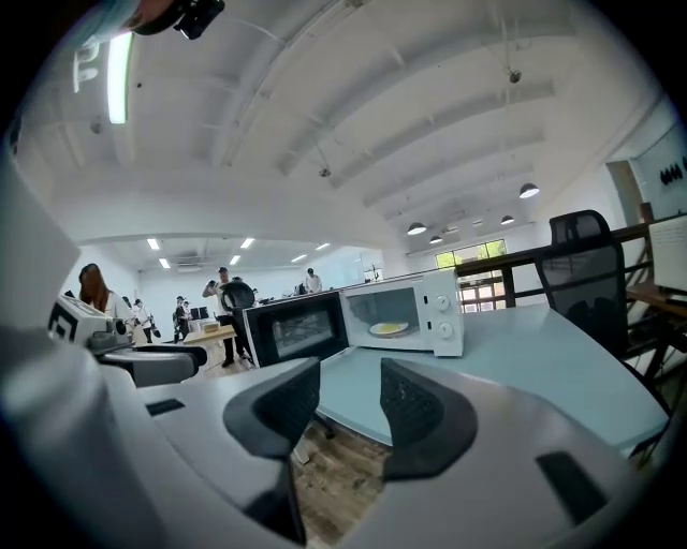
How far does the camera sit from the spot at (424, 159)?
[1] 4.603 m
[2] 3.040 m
[2]

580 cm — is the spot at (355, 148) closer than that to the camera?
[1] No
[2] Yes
[2]

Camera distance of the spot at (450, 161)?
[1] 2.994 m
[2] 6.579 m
[1]

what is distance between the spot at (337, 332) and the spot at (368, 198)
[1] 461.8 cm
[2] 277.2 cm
[1]

